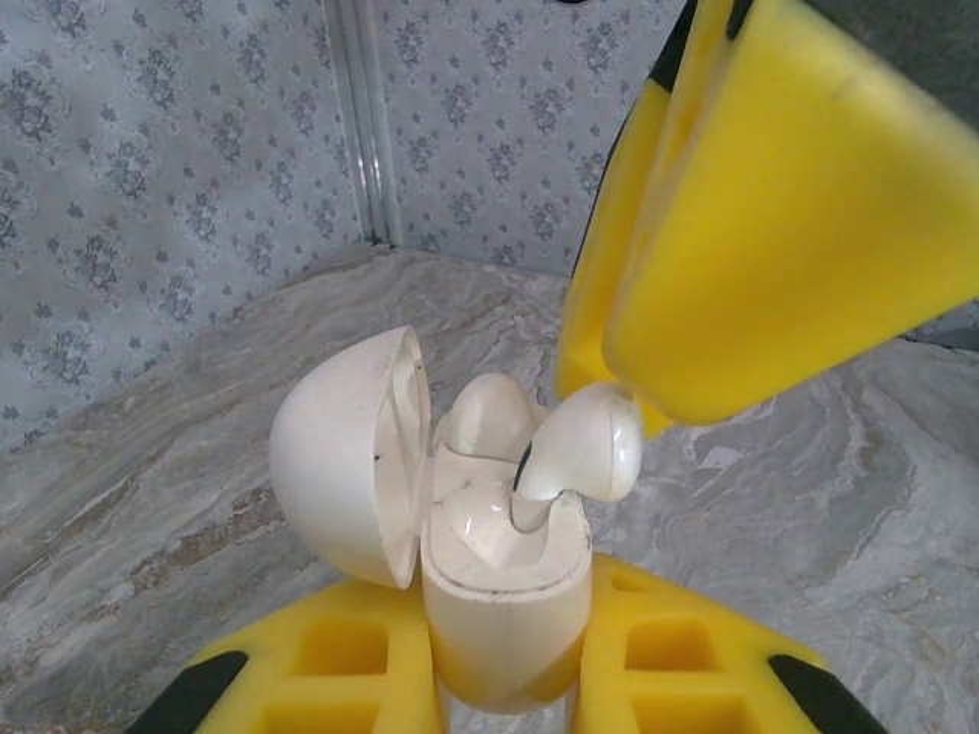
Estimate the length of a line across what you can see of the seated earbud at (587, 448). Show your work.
Physical size: about 1.6 cm
Edge pixels: (517, 474), (642, 429)
Size in the image = sqrt((642 - 517)^2 + (474 - 429)^2) = 133 px
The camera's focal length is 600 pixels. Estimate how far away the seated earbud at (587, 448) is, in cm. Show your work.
Distance from the camera = focal length * physical size / size in the image = 600 * 1.6 / 133 = 7.2 cm
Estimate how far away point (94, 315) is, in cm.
52.9
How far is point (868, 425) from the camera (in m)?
0.457
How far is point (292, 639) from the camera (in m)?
0.065
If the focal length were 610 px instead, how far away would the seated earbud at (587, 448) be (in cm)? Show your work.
Distance from the camera = focal length * physical size / size in the image = 610 * 1.6 / 133 = 7.3 cm
